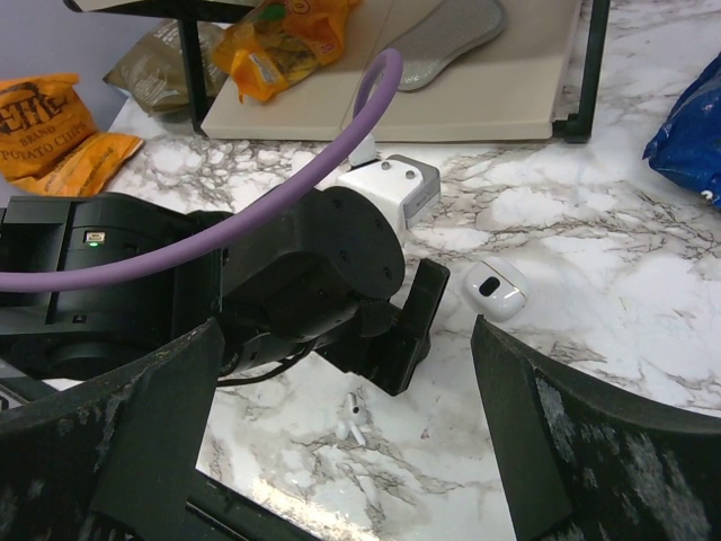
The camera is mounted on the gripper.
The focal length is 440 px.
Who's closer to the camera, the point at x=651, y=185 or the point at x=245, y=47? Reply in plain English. It's the point at x=651, y=185.
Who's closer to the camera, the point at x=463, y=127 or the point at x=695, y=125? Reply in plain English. It's the point at x=695, y=125.
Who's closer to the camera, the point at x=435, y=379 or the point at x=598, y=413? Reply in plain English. It's the point at x=598, y=413.
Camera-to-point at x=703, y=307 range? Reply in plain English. That's 0.331 metres.
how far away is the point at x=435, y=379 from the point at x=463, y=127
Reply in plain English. approx 0.251 metres
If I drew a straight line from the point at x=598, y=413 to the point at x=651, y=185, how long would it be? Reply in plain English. Close to 0.390 metres.
